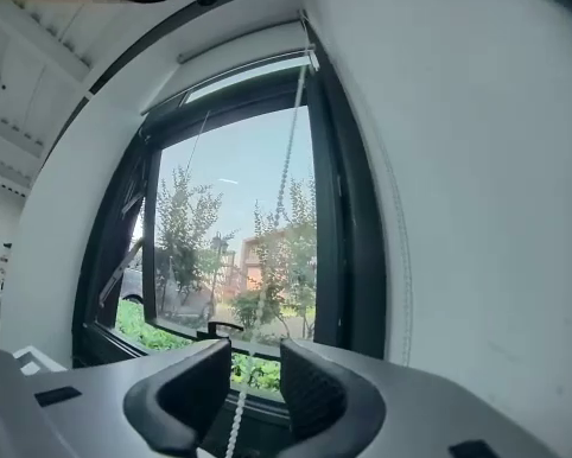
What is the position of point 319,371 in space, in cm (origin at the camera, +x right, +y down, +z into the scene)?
(1.6, 5.7, 5.9)

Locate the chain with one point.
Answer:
(236, 415)

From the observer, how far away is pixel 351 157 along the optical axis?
271 millimetres

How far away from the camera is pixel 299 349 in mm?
78

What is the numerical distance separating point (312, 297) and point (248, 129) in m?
0.570

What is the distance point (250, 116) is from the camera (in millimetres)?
569

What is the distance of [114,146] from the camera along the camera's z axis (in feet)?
1.602

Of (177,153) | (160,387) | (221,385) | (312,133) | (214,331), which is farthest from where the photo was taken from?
(177,153)

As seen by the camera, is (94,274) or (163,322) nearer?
(94,274)

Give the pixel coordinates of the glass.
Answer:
(226,235)

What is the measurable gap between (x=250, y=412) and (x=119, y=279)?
63.6 cm

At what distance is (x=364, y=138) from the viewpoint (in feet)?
0.868

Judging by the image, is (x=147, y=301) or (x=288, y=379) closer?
(x=288, y=379)

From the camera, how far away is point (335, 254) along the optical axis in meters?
0.255

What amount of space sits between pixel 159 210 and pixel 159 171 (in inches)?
7.47

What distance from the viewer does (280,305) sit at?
454 millimetres

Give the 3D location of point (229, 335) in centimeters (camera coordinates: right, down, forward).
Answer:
(-16.6, 32.3, 46.5)

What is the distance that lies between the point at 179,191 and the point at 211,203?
171 mm

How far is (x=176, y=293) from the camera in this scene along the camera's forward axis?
1.746 ft
